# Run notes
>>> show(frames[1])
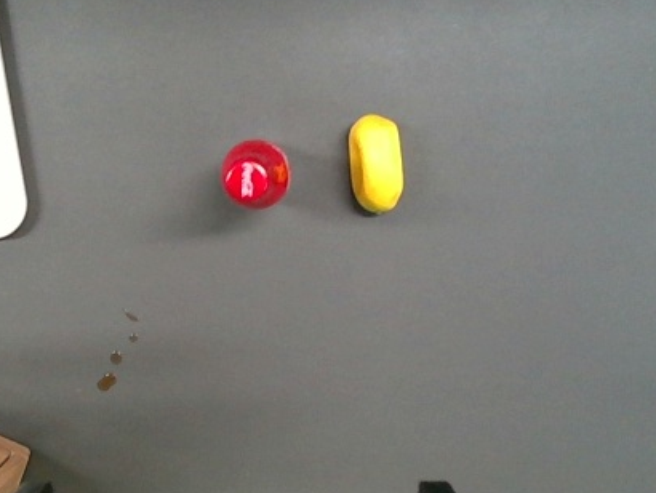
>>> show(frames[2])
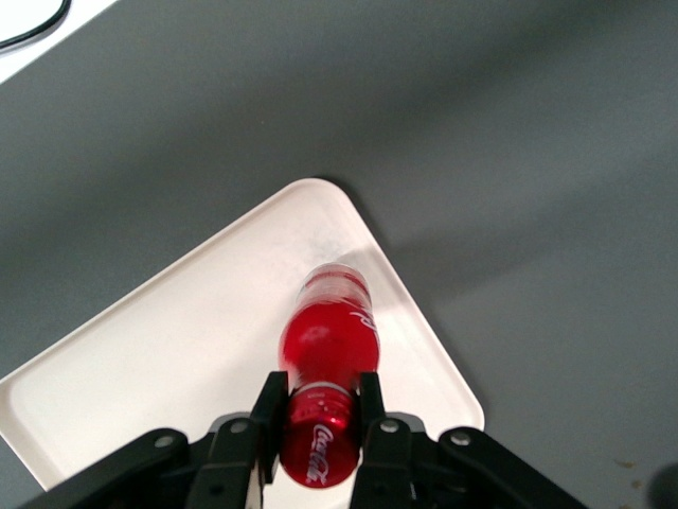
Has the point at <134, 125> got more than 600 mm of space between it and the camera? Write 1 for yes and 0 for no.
0
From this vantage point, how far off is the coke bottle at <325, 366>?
163 mm
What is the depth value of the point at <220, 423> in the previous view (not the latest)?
598 mm
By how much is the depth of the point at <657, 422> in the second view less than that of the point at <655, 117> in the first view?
239 mm
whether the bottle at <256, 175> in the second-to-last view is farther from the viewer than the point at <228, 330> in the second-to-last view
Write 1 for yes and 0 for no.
0
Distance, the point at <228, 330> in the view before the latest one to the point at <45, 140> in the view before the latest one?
243 mm
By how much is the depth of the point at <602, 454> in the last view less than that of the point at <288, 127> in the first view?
210 mm
